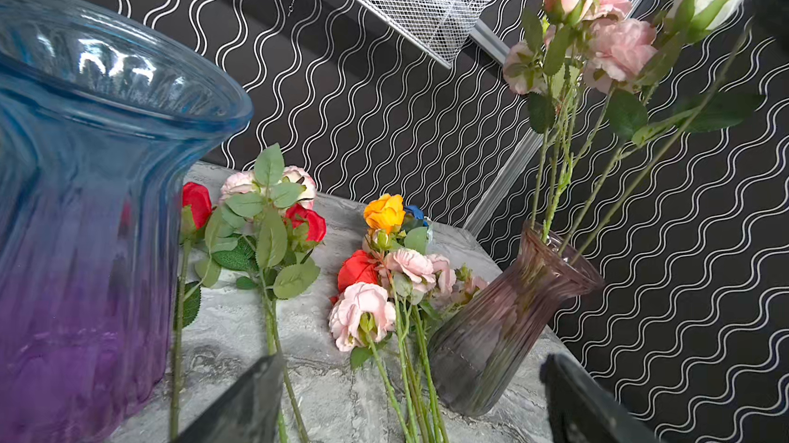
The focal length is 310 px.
- After spinning the image a half circle, would the purple vase at 106,103 lie left or right of centre?
A. right B. left
- A
- In the camera's image, would moving the purple vase at 106,103 straight to the right head it toward the pale pink bloom at 365,298?
A. yes B. no
- A
